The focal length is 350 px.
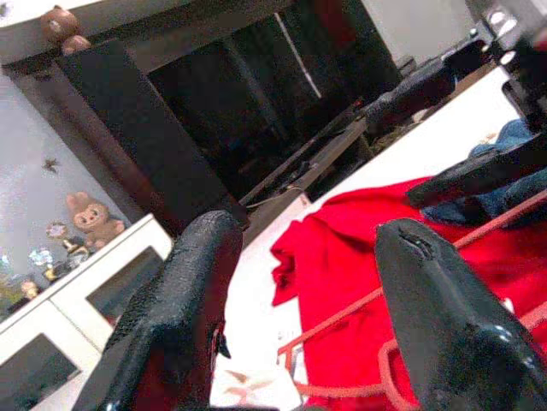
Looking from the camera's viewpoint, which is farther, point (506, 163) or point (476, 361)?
point (506, 163)

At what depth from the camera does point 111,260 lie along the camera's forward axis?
3.491ft

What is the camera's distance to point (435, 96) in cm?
21.7

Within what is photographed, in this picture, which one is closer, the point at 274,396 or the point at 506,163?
the point at 506,163

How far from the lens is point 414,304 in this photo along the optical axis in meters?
0.08

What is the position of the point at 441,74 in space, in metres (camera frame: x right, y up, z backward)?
(0.098, 0.080, -0.206)

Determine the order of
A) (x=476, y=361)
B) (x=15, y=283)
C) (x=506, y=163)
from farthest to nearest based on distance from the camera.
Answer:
(x=15, y=283)
(x=506, y=163)
(x=476, y=361)

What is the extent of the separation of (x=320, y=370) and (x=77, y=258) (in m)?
0.96

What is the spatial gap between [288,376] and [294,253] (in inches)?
6.94

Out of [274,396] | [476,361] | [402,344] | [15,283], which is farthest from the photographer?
[15,283]

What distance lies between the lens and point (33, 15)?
1176 mm

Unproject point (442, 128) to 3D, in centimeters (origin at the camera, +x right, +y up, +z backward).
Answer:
(33.3, 16.0, -69.6)

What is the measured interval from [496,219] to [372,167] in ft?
1.73

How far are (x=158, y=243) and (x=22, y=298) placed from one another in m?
0.49

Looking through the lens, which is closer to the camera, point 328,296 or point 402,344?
point 402,344

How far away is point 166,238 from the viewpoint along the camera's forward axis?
1169 millimetres

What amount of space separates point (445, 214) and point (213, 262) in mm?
319

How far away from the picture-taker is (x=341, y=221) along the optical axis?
0.45 meters

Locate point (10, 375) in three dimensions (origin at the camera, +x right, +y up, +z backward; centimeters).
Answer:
(-69.9, -43.9, -90.6)

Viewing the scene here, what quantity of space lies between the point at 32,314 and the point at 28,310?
0.01 meters

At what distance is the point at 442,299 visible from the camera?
66 millimetres

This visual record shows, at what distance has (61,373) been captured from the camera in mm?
970

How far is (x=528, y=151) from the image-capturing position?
0.549 ft
